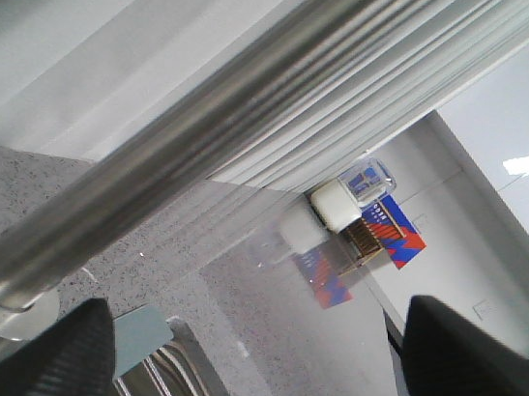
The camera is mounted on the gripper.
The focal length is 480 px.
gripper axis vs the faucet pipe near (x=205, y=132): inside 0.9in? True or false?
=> false
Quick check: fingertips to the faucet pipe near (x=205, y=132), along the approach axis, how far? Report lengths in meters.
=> about 0.028m
